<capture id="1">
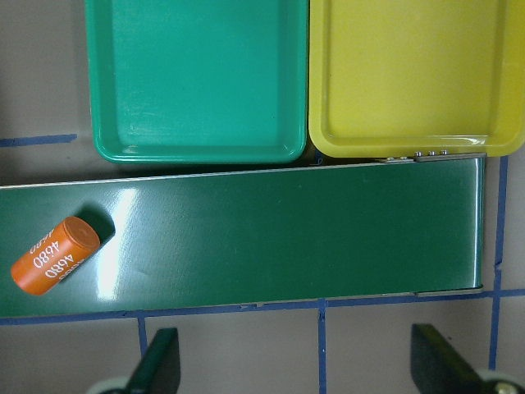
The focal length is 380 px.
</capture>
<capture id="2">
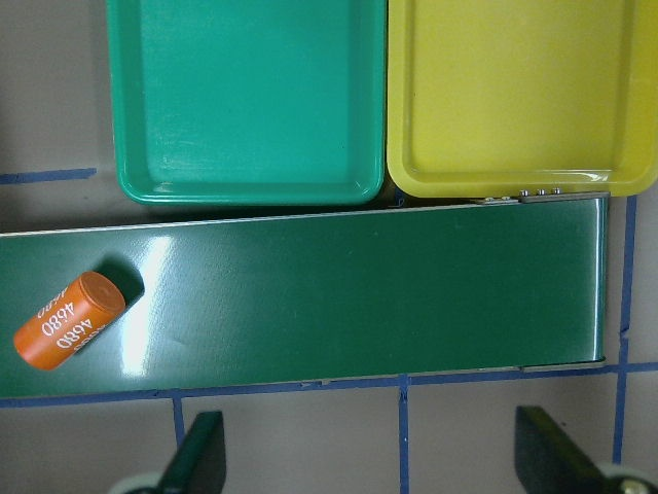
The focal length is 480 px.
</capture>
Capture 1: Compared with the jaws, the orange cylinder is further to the left in the image.
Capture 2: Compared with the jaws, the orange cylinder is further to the left in the image.
